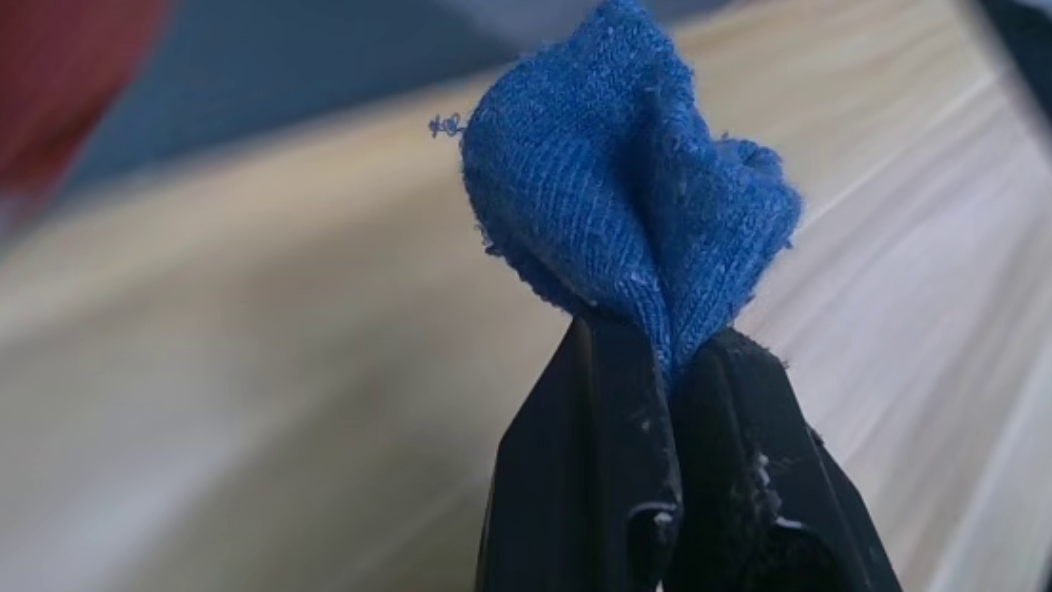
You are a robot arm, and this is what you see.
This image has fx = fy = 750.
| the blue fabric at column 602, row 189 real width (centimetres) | 3 |
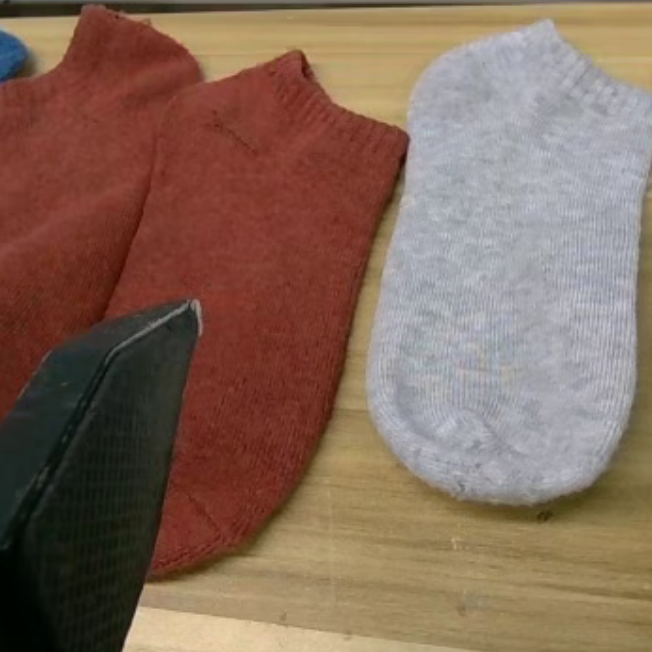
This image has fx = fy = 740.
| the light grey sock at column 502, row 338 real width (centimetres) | 8 |
